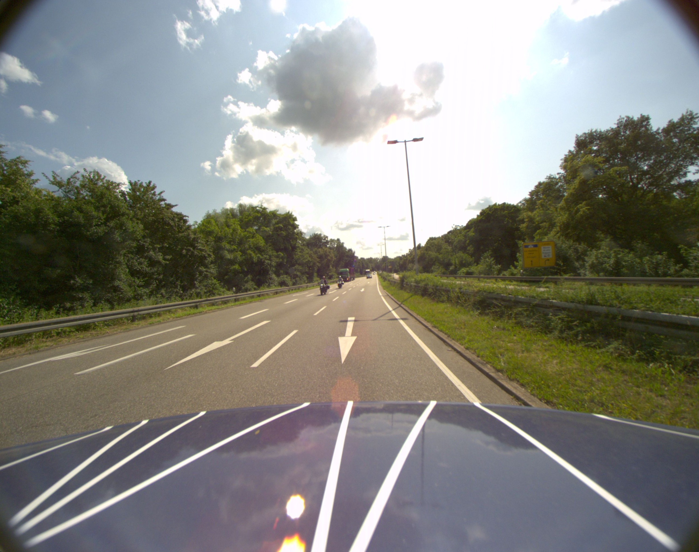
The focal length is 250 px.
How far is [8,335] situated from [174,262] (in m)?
12.0

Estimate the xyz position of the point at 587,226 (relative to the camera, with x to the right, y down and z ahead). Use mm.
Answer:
(23060, -5148, 23949)

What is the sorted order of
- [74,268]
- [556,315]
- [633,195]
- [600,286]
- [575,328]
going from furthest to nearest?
[633,195]
[600,286]
[74,268]
[556,315]
[575,328]

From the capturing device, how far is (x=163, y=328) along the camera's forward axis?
33.4 feet

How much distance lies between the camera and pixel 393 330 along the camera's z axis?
24.3 ft

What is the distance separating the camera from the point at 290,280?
122 ft

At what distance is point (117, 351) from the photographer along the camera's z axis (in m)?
6.70

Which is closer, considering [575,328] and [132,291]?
[575,328]

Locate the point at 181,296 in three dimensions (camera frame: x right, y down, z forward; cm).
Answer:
(-1210, 125, 1756)

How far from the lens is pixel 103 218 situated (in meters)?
11.7

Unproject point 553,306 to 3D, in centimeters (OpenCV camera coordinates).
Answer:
(408, 57, 495)

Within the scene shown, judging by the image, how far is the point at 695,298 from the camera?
33.6ft

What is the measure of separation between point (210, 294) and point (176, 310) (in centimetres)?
740

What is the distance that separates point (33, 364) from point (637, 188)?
43.3 metres

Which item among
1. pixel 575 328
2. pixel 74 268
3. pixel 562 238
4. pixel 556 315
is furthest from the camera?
pixel 562 238

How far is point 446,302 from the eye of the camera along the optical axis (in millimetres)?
8838

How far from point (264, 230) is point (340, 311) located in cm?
2942

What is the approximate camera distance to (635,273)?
15646 millimetres

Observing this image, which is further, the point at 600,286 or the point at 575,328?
the point at 600,286

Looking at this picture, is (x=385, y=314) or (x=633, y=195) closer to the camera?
(x=385, y=314)

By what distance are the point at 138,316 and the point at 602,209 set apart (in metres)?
36.2

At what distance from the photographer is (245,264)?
31.3 meters

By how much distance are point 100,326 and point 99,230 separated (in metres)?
5.04
